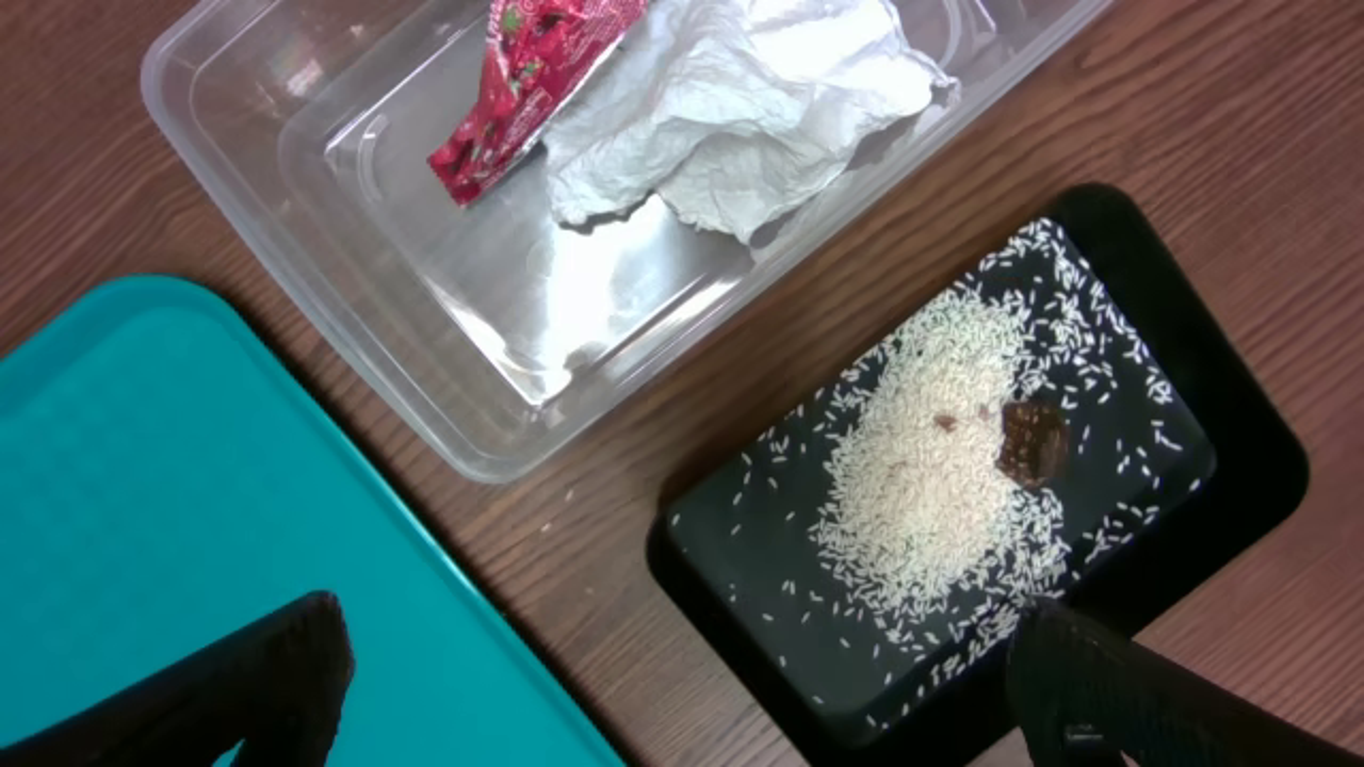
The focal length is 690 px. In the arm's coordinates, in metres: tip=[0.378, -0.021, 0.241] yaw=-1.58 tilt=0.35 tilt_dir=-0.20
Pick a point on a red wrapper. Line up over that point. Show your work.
Red wrapper: pixel (550, 35)
Where the gripper would land: (643, 408)
Error right in the image ≈ -0.040 m
Error up in the image ≈ 0.161 m
Image right, in the arm's axes = (cos(yaw), sin(yaw)) = (cos(-1.58), sin(-1.58)) = (-0.009, -1.000)
Image up, in the arm's axes = (-sin(yaw), cos(yaw)) = (1.000, -0.009)
Move = error right × image right + error up × image up = -0.040 × (-0.009, -1.000) + 0.161 × (1.000, -0.009) = (0.161, 0.039) m
Goal = tip + move = (0.378, -0.021) + (0.161, 0.039) = (0.539, 0.018) m
Distance to move = √(0.161² + 0.039²) = 0.166 m
Lined up to begin with (within 0.02 m)? 0.166 ≥ 0.02, so no
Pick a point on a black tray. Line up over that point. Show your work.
Black tray: pixel (1139, 578)
Where the gripper would land: (643, 408)
Error right in the image ≈ 0.250 m
Error up in the image ≈ -0.083 m
Image right, in the arm's axes = (cos(yaw), sin(yaw)) = (cos(-1.58), sin(-1.58)) = (-0.009, -1.000)
Image up, in the arm's axes = (-sin(yaw), cos(yaw)) = (1.000, -0.009)
Move = error right × image right + error up × image up = 0.250 × (-0.009, -1.000) + (-0.083) × (1.000, -0.009) = (-0.085, -0.249) m
Goal = tip + move = (0.378, -0.021) + (-0.085, -0.249) = (0.293, -0.270) m
Distance to move = √((-0.085)² + (-0.249)²) = 0.263 m
Lined up to begin with (within 0.02 m)? 0.263 ≥ 0.02, so no
